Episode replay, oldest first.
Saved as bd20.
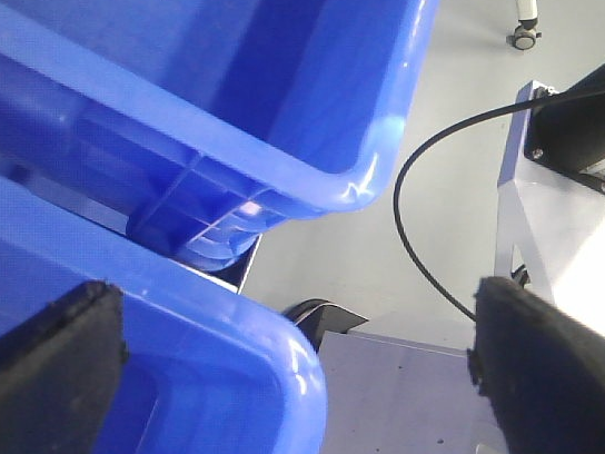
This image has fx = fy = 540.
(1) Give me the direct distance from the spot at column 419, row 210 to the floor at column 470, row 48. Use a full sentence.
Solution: Taking depth into account, the spot at column 419, row 210 and the floor at column 470, row 48 are 594 mm apart.
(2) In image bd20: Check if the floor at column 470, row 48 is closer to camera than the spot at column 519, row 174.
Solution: Nope
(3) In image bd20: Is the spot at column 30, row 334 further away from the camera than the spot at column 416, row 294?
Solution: Nope
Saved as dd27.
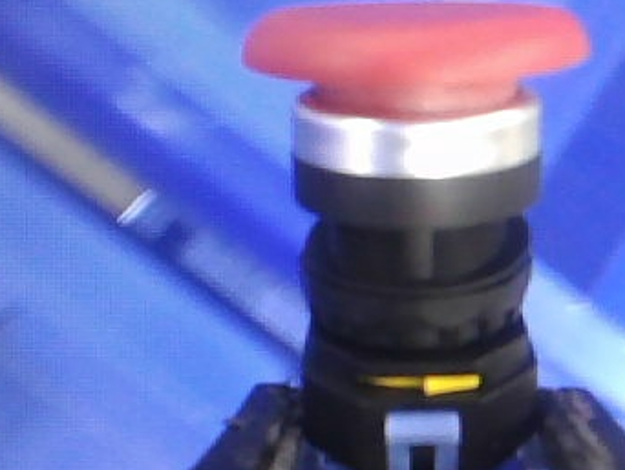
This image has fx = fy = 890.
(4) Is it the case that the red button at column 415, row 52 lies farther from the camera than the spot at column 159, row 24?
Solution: Nope
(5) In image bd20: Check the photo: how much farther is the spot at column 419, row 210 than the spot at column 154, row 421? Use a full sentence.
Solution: The spot at column 419, row 210 is more remote from the camera than the spot at column 154, row 421 by 1017 mm.
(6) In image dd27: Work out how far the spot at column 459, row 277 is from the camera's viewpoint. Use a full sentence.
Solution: Measured from the camera, the spot at column 459, row 277 is 102 mm away.
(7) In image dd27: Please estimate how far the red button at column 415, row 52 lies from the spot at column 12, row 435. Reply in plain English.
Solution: Straight-line distance, the red button at column 415, row 52 to the spot at column 12, row 435: 256 mm.
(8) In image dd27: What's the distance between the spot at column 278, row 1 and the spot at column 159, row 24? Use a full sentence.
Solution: distance from the spot at column 278, row 1 to the spot at column 159, row 24 is roughly 199 mm
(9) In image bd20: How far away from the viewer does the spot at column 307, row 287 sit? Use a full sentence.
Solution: Along the camera's viewing axis, the spot at column 307, row 287 is 1165 mm out.
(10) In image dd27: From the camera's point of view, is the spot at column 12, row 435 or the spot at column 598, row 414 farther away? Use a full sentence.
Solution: Measured from the camera, the farther of the spot at column 598, row 414 and the spot at column 12, row 435 is the spot at column 12, row 435.
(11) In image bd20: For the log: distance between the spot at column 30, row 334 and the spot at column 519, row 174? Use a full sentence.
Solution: In the real scene, the spot at column 30, row 334 and the spot at column 519, row 174 are separated by 457 mm, point to point.
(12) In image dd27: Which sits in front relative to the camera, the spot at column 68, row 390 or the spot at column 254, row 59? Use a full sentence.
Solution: Out of the spot at column 68, row 390 and the spot at column 254, row 59, closest to the camera is the spot at column 254, row 59.
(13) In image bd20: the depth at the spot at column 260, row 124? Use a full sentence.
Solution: The camera sees the spot at column 260, row 124 at a depth of 389 mm.
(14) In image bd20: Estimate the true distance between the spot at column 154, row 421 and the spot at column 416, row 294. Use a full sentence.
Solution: Going straight from the spot at column 154, row 421 to the spot at column 416, row 294 covers 979 mm.
